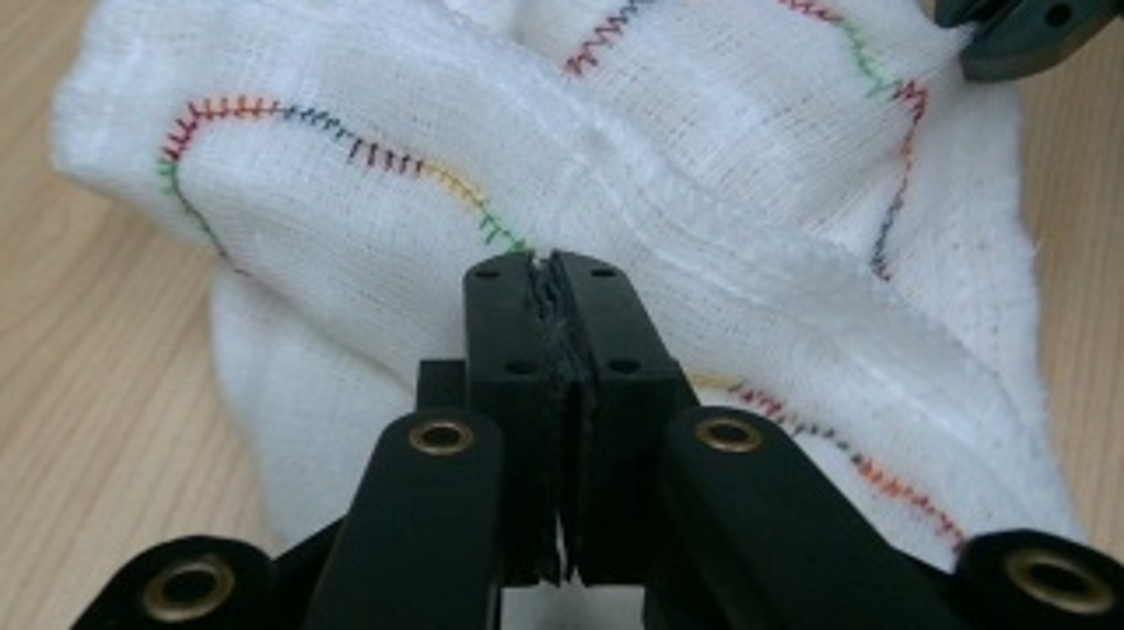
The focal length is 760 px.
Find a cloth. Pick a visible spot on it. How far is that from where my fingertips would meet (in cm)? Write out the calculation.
Where the fingertips would meet: pixel (554, 353), depth ≈ 11.2 cm
Cloth: pixel (726, 131), depth ≈ 11.1 cm
Forward = object depth − fingertip depth = 11.1 − 11.2 = -0.1 cm
Right of the fingertips ≈ 2.5 cm
Down from the fingertips ≈ -3.3 cm
Total distance = √(forward² + right² + down²) = √((-0.1)² + 2.5² + (-3.3)²) = 4.1 cm
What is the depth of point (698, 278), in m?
0.103
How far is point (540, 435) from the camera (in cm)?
8.2
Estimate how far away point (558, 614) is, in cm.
11.1
